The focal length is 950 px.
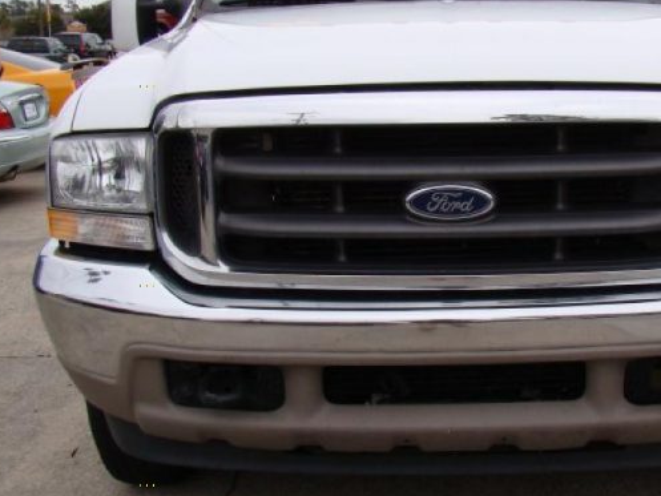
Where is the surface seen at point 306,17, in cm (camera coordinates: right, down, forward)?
(-7, -67, 277)

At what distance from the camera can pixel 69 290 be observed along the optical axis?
7.61ft

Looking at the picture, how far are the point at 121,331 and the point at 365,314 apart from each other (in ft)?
1.86

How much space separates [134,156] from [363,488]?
124cm

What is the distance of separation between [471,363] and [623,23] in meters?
1.11

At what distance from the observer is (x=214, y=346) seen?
2.12 metres

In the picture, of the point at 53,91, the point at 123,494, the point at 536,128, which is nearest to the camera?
the point at 536,128

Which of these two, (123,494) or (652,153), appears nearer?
(652,153)

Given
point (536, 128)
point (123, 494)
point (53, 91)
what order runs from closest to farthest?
point (536, 128) < point (123, 494) < point (53, 91)

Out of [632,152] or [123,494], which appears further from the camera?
[123,494]

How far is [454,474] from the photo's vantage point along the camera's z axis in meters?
2.20

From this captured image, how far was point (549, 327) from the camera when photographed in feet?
6.70

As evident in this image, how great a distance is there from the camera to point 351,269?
219cm

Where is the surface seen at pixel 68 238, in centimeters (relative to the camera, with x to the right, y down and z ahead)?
(-65, -2, 243)

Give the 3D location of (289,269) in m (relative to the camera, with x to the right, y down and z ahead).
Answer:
(-0.09, 0.05, 2.21)

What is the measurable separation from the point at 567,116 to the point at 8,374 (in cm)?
285

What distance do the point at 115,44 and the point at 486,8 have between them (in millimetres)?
1469

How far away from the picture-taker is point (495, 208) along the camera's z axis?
2149 millimetres

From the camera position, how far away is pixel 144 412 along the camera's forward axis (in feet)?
7.52

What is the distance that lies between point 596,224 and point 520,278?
0.22 metres

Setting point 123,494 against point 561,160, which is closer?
point 561,160

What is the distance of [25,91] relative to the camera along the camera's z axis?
8526 mm

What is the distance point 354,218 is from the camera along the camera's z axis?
7.18ft
